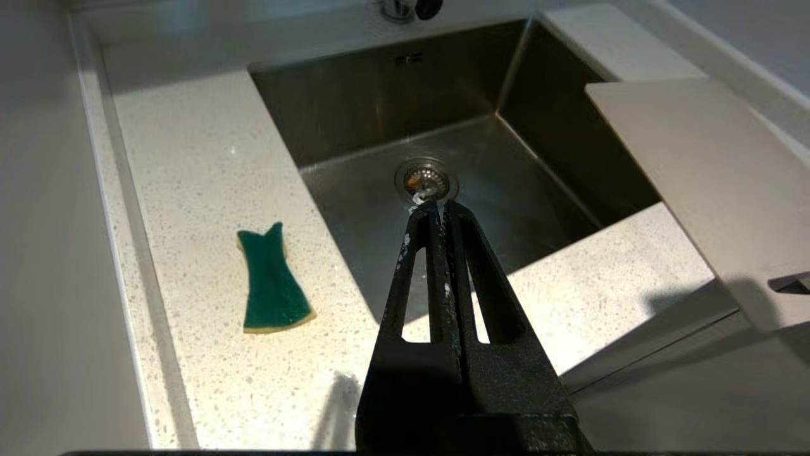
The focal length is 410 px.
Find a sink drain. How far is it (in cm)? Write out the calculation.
Location: (426, 182)
Edge pixels: (395, 180), (455, 180)
Apparent size = 455 − 395 = 60 px
Real size ≈ 11.4 cm
Distance from the camera = focal length × real size ÷ apparent size = 410 × 11.4 ÷ 60 = 77.9 cm
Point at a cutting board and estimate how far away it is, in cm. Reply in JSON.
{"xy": [724, 171], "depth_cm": 54.1}
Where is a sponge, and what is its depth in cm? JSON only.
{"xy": [280, 311], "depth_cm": 33.5}
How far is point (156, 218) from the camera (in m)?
0.38
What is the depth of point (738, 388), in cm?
64.5
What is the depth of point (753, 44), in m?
0.62
